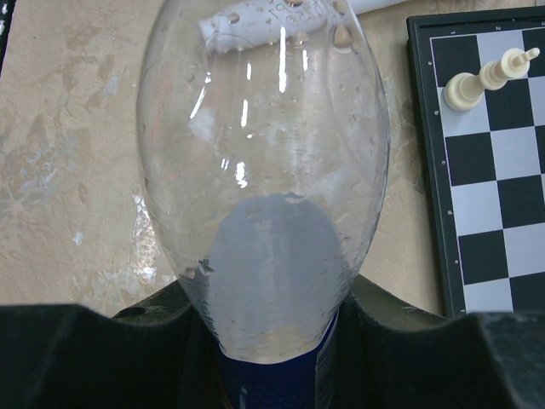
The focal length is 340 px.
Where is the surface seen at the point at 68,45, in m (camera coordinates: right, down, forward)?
(-0.146, -0.114, 0.229)

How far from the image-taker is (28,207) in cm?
22.7

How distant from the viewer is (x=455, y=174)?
0.774 ft

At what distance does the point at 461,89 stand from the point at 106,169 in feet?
0.820

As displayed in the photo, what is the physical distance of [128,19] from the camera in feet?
0.766

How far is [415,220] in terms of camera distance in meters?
0.254

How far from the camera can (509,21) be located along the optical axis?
240mm

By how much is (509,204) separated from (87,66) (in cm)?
31.5

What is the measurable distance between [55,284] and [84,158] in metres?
0.089

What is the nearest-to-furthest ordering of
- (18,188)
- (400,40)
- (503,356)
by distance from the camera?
1. (503,356)
2. (18,188)
3. (400,40)

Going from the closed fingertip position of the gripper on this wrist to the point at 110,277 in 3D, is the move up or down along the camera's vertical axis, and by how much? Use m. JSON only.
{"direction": "down", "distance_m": 0.029}

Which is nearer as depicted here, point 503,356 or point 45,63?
point 503,356

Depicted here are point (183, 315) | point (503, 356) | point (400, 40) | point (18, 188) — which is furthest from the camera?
point (400, 40)

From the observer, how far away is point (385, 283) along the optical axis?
0.827 ft

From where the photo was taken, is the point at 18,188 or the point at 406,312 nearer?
the point at 406,312

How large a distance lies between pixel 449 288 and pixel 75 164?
276 millimetres

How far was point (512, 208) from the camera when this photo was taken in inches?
9.44

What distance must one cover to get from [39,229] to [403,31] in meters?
0.300

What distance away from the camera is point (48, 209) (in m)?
0.228

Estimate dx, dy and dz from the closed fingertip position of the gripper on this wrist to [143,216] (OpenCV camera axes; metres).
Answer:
(-0.094, -0.013, 0.085)

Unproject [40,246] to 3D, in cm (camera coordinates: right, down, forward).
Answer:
(-16.4, 2.5, 22.7)

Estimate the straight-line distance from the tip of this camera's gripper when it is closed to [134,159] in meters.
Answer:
0.142

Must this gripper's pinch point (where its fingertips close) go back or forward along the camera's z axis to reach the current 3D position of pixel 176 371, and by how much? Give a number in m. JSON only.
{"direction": "back", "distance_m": 0.091}

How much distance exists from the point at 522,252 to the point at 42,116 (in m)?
0.353

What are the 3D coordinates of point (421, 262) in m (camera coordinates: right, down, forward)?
(0.108, 0.041, 0.255)

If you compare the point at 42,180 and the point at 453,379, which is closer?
the point at 453,379

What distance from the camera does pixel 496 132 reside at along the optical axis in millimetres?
239
